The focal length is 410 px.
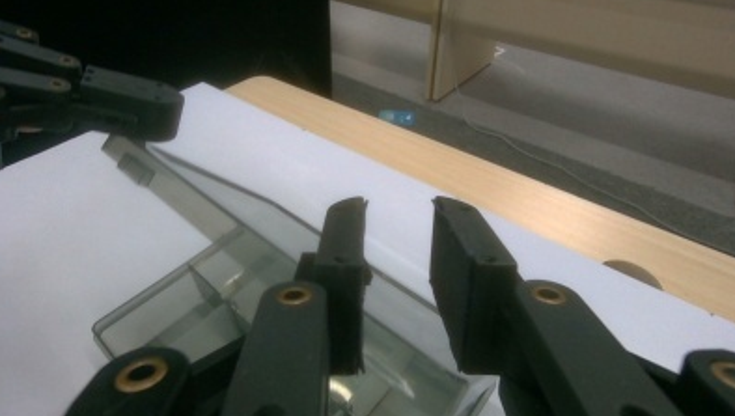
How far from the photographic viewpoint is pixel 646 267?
34.4 centimetres

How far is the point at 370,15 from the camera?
271.5cm

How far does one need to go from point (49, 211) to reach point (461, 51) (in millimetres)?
1785

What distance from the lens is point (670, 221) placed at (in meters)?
1.315

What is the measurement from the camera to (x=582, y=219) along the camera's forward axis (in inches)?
15.25

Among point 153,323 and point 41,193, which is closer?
point 153,323

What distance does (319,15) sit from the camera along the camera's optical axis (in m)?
1.337

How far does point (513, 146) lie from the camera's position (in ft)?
5.307

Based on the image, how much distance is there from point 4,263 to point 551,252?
0.439 meters

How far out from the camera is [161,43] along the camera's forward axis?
929mm

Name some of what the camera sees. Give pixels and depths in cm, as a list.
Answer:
- box (200, 306): 28.0 cm

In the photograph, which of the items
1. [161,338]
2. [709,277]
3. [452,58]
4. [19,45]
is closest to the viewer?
[19,45]

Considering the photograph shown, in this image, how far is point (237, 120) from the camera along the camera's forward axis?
479mm

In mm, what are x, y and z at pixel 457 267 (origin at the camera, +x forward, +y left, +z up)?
(83, -18, -12)

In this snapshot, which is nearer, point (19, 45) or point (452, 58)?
point (19, 45)

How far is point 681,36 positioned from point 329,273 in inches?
61.96

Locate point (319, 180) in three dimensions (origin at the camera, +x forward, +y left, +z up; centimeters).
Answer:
(39.8, 4.7, 2.7)

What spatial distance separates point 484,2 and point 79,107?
162.1cm
